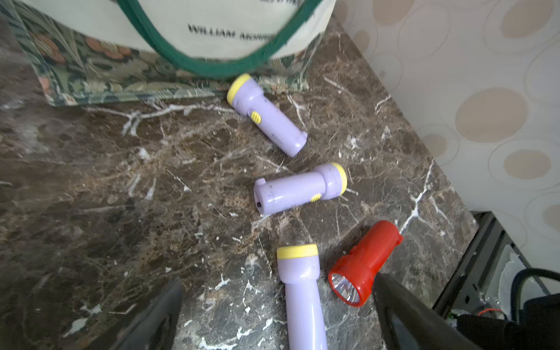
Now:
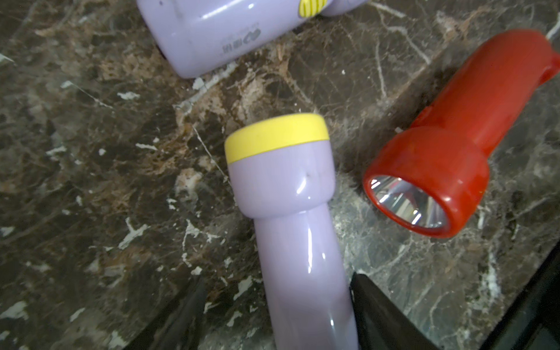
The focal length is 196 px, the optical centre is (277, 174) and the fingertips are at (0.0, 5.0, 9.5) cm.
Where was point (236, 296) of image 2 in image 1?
[264, 328]
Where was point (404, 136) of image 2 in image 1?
[345, 258]
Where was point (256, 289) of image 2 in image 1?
[274, 325]
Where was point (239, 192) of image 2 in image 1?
[281, 271]
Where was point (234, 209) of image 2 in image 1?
[269, 279]
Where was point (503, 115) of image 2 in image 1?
[380, 257]
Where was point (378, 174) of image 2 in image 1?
[334, 273]
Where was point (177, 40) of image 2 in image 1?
[269, 203]
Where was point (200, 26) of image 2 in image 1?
[278, 200]
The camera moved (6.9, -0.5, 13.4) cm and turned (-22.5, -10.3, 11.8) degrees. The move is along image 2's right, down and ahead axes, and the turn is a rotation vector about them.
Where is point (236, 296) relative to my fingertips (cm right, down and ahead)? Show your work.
In image 1: (264, 328)
Lens distortion: small
Without the rotation = (264, 328) rotated by (22.5, 10.3, -11.8) degrees = (318, 227)
Disparity in x = 318 - 236 = 82 px
Pixels from centre = 318 - 277 = 41 px
Depth = (focal length * move right - pixels from centre * move ahead) / disparity = (196 * 6.9 - 41 * 13.4) / 82 = (1352.4 - 549.4) / 82 = 803 / 82 = 9.8 cm
Right of the camera: about -2.0 cm
Down from the camera: about 5.7 cm
Offset = (right, down, depth) - fingertips = (-2.0, 5.7, 9.8) - (0.0, 5.0, 9.5) = (-2.0, 0.7, 0.3) cm
Between the fingers? maybe
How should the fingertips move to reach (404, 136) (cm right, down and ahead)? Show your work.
In image 1: (345, 258)
Lens distortion: small, but non-square pixels can throw off triangulation
Depth: about 9.5 cm
Right of the camera = (x - centre x) * depth / focal length = (404 - 277) * 9.5 / 196 = 6.2 cm
Down from the camera = (y - centre y) * depth / focal length = (136 - 174) * 9.5 / 196 = -1.8 cm
Offset = (right, down, depth) - fingertips = (6.2, -1.8, 9.5) - (0.0, 5.0, 9.5) = (6.2, -6.8, 0.0) cm
Between the fingers? no
